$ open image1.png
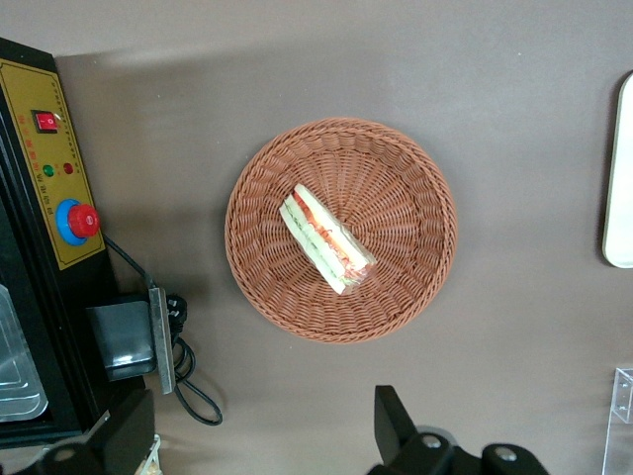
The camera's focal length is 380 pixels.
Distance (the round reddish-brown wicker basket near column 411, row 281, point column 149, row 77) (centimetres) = 43.9
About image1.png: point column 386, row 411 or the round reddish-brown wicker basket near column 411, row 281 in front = point column 386, row 411
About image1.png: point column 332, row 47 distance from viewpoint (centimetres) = 48.1
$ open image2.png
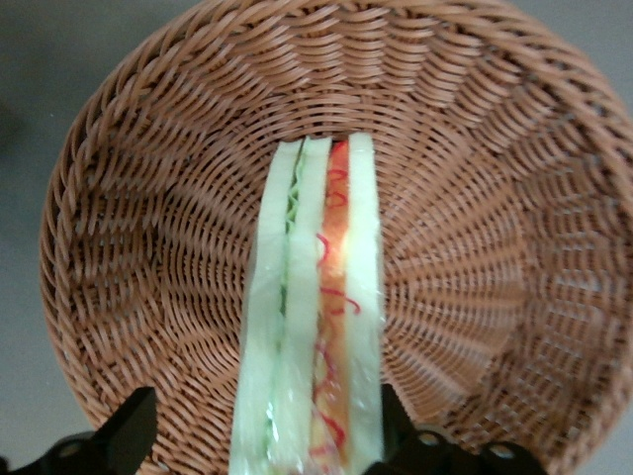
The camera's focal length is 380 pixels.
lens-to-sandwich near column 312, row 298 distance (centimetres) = 14.0
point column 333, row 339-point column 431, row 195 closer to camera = point column 333, row 339
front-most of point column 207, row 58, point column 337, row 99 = point column 207, row 58
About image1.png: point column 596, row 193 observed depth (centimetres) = 52.2
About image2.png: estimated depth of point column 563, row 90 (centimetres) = 15.4
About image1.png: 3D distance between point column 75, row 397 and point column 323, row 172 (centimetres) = 40.6
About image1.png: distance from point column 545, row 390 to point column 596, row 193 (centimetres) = 31.2
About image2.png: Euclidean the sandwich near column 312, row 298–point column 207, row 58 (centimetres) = 11.3
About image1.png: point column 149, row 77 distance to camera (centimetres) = 49.4
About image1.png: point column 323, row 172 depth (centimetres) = 50.7
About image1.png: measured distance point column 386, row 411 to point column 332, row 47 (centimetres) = 46.6
